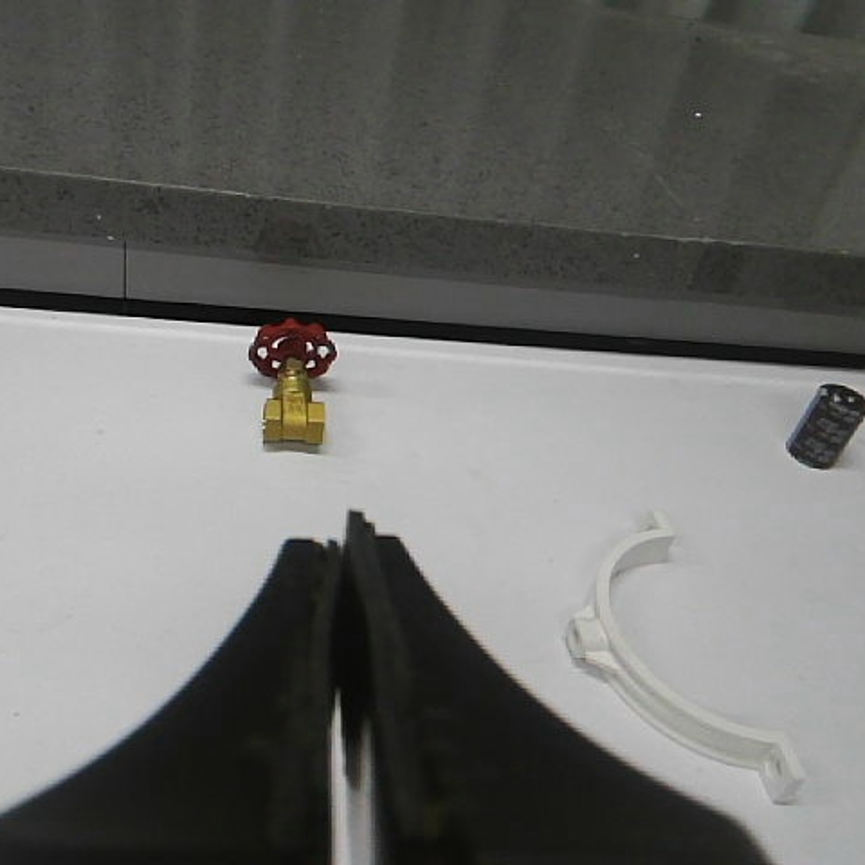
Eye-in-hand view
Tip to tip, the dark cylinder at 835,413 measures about 0.052 meters.
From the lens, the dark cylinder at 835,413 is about 0.525 meters away.
